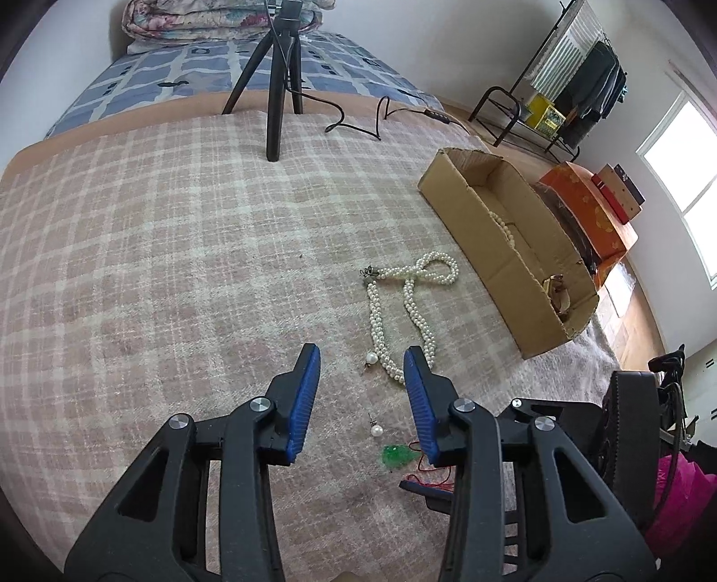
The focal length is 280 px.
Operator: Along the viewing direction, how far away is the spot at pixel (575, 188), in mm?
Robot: Somewhere near 1214 millimetres.
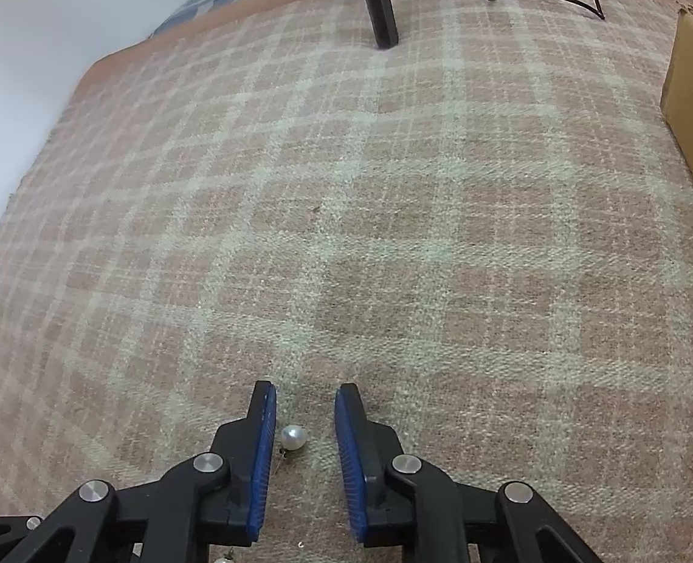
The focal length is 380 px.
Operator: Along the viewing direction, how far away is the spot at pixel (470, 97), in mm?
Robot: Somewhere near 166 millimetres.
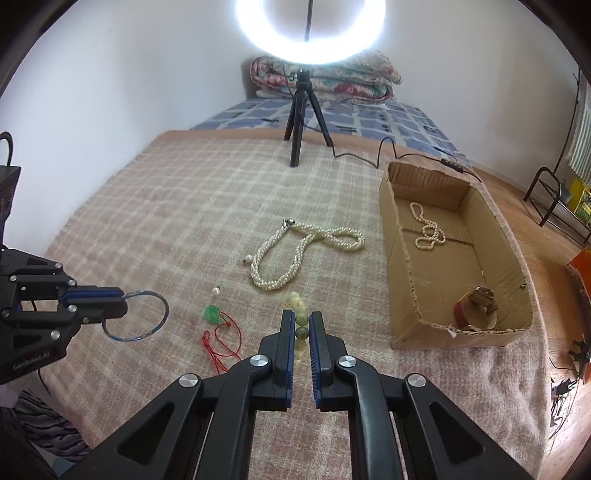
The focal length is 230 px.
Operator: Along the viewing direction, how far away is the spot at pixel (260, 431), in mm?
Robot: Somewhere near 149 millimetres.
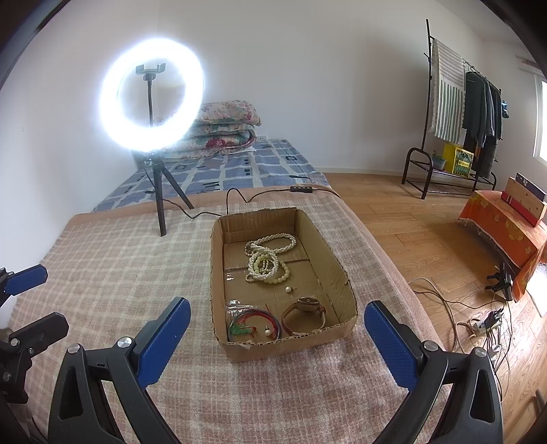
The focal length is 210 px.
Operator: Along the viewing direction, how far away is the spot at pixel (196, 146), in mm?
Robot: Somewhere near 1085 millimetres.
